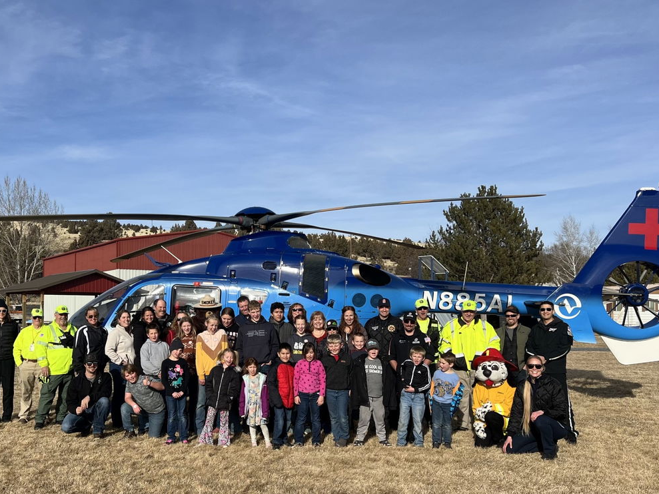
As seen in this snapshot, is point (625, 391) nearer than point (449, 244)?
Yes

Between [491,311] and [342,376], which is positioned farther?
[491,311]

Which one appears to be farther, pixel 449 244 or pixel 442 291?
pixel 449 244

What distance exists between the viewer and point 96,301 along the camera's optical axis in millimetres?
10106

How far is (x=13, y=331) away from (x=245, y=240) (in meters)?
4.21

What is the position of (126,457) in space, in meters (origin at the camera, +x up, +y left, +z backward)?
(-2.57, 2.48, -6.86)

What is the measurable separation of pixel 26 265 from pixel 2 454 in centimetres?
3757

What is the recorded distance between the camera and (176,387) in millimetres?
7426

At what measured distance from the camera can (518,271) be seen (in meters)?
30.3

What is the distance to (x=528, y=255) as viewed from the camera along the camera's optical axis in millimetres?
31041

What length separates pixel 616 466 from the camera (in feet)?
22.4

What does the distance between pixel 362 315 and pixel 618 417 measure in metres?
4.60

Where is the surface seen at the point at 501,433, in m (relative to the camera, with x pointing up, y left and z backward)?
(-2.47, -2.27, -7.54)

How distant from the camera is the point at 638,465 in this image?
689 cm

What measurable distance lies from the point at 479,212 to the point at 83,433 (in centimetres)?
2688

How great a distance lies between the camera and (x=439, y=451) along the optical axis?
7.40 meters

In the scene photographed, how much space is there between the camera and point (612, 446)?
774 cm

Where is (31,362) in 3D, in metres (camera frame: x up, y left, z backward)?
(-1.72, 4.44, -8.35)

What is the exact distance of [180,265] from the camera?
10582 mm

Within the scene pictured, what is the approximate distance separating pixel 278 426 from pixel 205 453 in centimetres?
98

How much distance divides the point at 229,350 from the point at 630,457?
5.28m

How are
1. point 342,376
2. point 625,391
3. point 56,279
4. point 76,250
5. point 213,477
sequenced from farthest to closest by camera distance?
point 76,250
point 56,279
point 625,391
point 342,376
point 213,477

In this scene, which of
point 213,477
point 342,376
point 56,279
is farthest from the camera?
point 56,279
